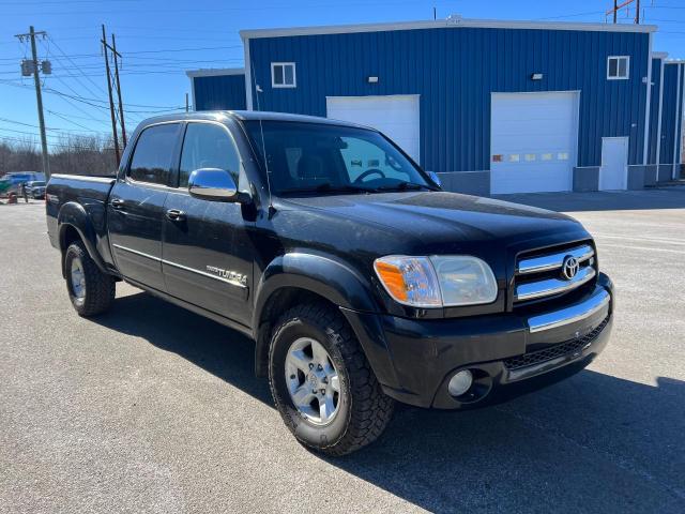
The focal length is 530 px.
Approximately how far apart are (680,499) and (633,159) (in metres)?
25.6

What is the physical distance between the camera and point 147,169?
4.43 meters

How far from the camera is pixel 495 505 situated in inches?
94.3

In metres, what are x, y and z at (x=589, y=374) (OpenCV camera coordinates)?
(1.78, 0.85, 3.86)

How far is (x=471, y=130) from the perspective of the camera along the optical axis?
22.8 m

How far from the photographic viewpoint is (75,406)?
3455 millimetres

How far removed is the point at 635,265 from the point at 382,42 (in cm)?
1716

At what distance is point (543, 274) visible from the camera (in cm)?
269

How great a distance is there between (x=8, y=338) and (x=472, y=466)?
14.0 ft

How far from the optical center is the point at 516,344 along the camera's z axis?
7.98ft

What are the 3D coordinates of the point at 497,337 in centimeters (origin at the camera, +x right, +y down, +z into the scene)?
(69, 36, 238)

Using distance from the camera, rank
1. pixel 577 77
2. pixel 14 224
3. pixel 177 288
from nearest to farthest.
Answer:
pixel 177 288
pixel 14 224
pixel 577 77

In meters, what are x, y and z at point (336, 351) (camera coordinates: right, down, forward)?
(-0.03, 0.46, 2.59)

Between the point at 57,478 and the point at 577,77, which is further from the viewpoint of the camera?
the point at 577,77

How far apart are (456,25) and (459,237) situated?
22.0m

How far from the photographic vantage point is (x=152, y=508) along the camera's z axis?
241 cm

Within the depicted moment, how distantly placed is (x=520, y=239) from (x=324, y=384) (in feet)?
4.07

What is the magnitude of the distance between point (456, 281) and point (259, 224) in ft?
4.06

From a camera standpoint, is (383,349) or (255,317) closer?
(383,349)

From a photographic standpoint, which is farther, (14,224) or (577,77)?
(577,77)

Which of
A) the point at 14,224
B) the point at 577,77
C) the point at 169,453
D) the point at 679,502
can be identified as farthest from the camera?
the point at 577,77

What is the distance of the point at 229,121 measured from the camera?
3.56 metres

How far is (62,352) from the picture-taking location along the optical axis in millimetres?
4449
